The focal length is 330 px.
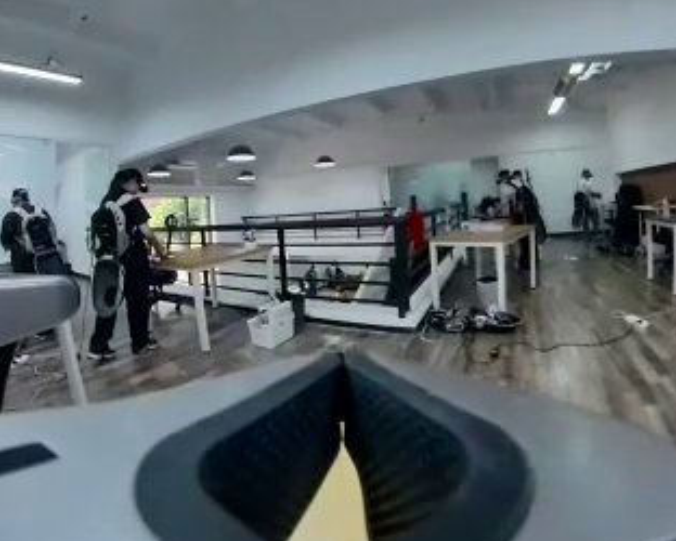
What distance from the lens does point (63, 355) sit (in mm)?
1483

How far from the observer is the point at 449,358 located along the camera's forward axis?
2.353 meters

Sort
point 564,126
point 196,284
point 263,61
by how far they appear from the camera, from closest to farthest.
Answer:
point 196,284 < point 263,61 < point 564,126

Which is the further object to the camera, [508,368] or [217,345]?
[217,345]

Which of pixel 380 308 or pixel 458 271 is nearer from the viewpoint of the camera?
pixel 380 308

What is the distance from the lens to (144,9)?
2819 mm

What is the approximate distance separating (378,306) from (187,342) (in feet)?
6.083

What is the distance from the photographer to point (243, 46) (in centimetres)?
312.6

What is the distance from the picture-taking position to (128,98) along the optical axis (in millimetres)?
4266

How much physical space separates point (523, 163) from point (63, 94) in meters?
7.783

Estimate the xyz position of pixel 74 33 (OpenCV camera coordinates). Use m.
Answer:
(-3.470, -2.789, 2.799)

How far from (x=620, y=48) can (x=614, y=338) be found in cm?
229.3

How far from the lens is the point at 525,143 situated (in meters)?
4.877

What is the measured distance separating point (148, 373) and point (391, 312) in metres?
2.152

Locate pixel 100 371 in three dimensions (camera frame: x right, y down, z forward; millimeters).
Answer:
(-1862, 878, 2334)

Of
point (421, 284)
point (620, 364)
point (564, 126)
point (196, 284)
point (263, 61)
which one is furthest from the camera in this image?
point (564, 126)

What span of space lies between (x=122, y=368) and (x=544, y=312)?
3760 millimetres

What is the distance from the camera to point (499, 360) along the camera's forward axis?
2.214 meters

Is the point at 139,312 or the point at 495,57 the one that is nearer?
the point at 495,57

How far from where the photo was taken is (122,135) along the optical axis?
445.8cm

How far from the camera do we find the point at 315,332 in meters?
3.089

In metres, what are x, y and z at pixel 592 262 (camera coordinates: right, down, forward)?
(4.018, 0.062, 4.425)

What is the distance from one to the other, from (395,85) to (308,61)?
100.7 centimetres
